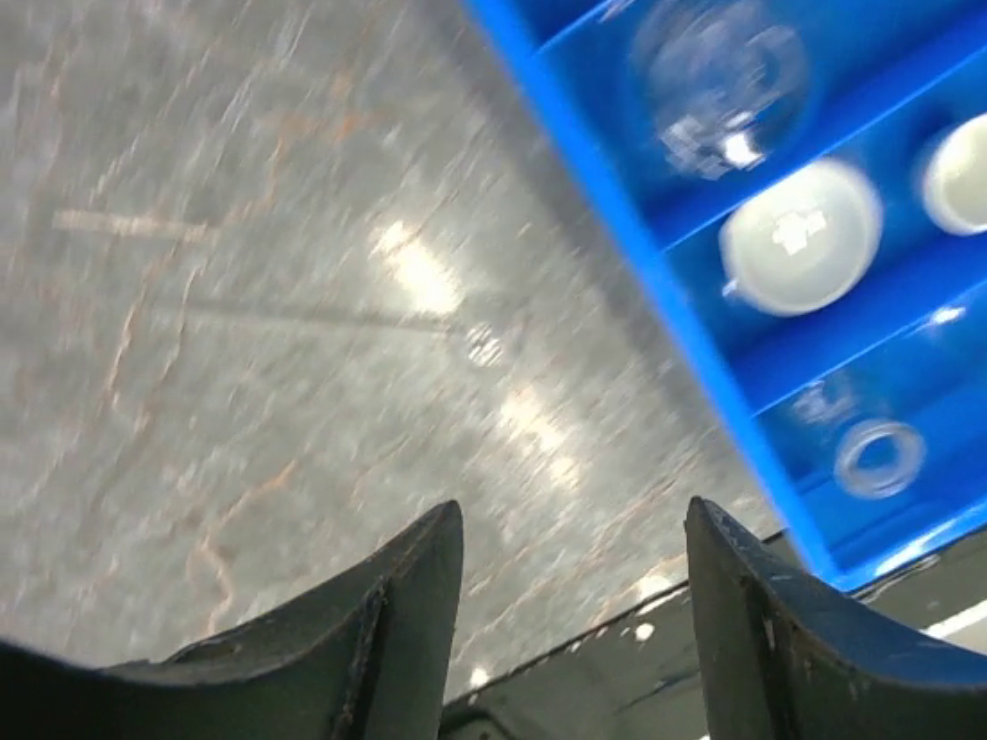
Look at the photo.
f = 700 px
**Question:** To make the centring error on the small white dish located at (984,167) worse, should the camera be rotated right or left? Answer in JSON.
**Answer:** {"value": "left"}

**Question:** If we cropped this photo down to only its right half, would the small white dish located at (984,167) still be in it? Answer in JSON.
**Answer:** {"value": "yes"}

